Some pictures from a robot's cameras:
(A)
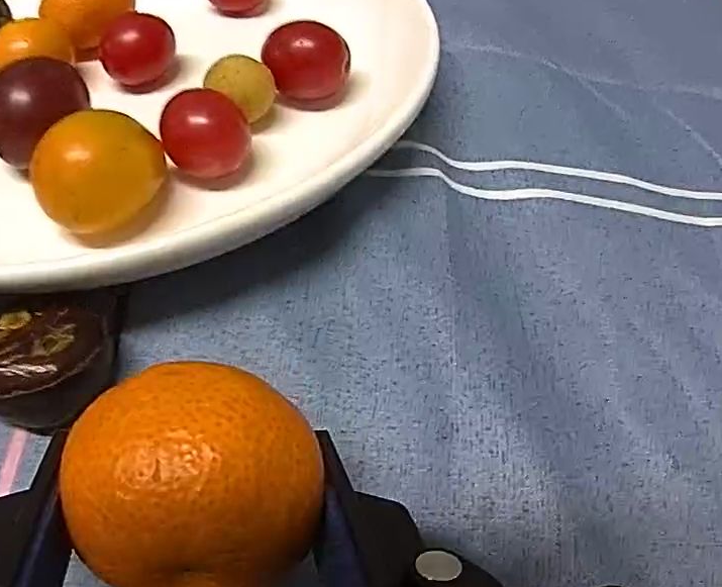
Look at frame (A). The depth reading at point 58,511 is 0.090 m.
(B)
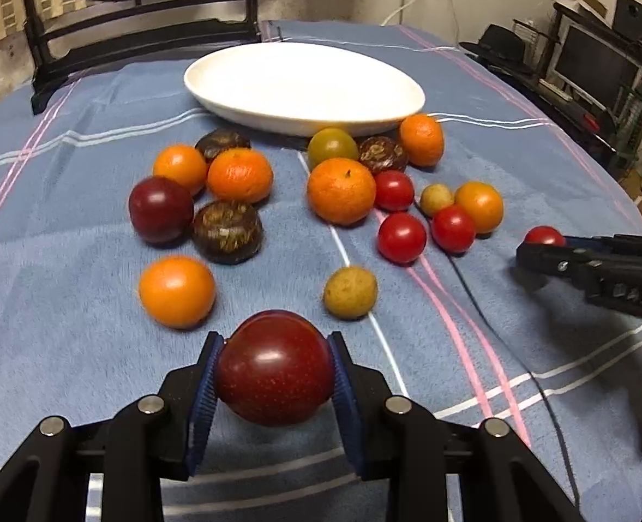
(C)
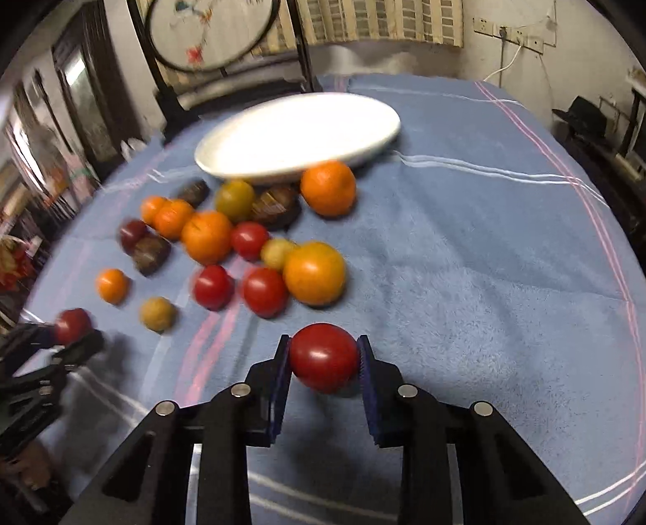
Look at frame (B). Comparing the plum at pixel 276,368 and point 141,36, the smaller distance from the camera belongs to the plum at pixel 276,368.
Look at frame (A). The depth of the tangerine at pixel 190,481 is 0.087 m.
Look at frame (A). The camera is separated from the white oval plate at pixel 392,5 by 0.233 m.
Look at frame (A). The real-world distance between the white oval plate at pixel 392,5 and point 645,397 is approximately 0.173 m.
